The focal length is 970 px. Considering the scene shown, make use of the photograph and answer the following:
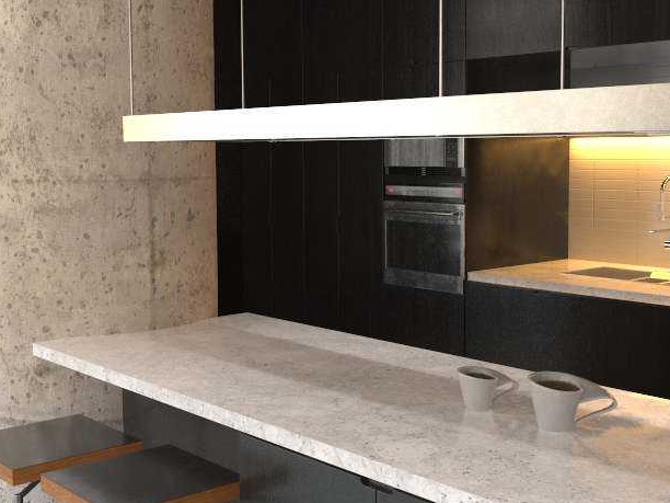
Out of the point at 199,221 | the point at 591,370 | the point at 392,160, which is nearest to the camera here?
the point at 199,221

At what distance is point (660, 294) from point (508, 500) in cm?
306

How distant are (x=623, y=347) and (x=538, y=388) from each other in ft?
8.59

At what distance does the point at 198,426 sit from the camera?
3443 mm

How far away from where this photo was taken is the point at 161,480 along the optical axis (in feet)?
9.44

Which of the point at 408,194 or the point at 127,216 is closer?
the point at 127,216

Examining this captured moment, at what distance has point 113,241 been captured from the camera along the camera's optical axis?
3777mm

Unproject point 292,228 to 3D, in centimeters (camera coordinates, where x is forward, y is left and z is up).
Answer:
(683, 30, 16)

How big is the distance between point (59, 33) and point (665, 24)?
9.13 ft

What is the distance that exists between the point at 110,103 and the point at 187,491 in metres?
1.63

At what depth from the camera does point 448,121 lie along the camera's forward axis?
2298 millimetres

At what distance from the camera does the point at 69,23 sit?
3659mm

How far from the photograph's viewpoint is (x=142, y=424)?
374cm

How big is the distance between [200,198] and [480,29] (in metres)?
2.20

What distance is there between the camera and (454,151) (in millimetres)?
5647

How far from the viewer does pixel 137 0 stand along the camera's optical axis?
3736 millimetres

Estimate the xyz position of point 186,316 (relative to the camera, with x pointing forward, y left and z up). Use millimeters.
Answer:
(4015, 613, -266)

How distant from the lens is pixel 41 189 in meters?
3.72

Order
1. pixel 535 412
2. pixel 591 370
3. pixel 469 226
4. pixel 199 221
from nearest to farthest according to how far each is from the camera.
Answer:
pixel 535 412 < pixel 199 221 < pixel 591 370 < pixel 469 226

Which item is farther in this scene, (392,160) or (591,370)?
(392,160)

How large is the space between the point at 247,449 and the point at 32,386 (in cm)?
151

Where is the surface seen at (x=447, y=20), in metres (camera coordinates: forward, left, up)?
(5.61, -0.65, 1.34)

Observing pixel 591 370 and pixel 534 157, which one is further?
pixel 534 157
